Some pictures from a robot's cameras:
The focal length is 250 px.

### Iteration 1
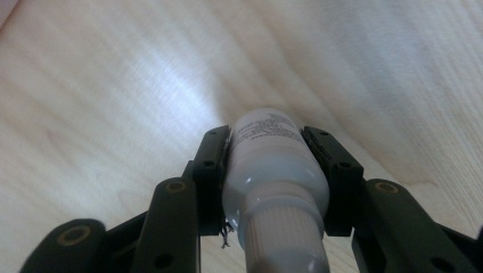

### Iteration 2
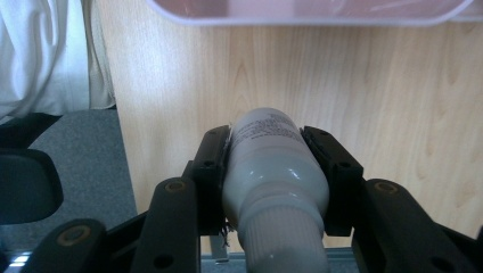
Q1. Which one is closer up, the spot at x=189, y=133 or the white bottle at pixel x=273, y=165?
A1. white bottle at pixel x=273, y=165

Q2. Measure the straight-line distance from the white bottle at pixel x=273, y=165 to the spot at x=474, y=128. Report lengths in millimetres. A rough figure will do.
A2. 334

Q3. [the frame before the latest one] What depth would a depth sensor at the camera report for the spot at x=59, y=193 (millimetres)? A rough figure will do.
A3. 138

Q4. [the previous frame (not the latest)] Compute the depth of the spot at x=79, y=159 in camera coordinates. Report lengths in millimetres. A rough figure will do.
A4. 130

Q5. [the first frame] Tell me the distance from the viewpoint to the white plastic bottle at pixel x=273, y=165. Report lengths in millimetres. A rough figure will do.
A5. 69

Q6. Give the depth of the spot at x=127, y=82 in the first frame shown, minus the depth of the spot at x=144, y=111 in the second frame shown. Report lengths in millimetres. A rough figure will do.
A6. -137

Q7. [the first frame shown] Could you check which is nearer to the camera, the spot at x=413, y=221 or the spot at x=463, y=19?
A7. spot at x=413, y=221

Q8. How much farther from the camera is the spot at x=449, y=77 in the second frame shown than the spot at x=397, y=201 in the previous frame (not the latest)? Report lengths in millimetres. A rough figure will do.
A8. 195

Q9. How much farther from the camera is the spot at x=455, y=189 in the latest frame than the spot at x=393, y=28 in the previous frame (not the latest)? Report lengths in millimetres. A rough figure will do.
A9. 212

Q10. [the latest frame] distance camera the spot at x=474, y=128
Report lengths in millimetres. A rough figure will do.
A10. 282

